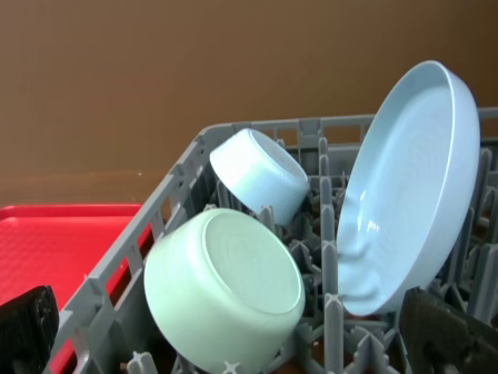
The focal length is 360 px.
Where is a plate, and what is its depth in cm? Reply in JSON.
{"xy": [410, 190], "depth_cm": 28.9}
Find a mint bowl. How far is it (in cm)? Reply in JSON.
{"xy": [223, 276], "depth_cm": 22.0}
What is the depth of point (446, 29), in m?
0.511
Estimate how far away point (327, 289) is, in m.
0.273
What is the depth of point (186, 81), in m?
0.593
